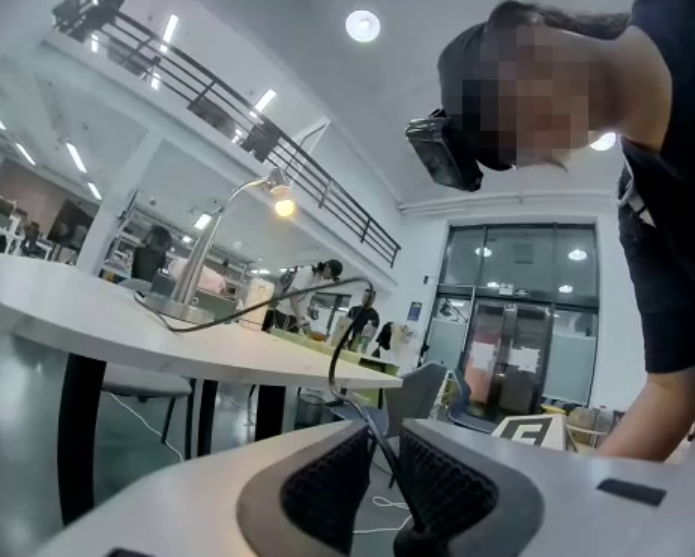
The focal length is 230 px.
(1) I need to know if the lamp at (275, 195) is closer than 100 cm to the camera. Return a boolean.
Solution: true
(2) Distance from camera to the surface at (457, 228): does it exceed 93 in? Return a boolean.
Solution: true
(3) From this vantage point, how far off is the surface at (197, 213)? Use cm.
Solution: ~418.7 cm
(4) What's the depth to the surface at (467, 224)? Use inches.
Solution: ~202.8 in
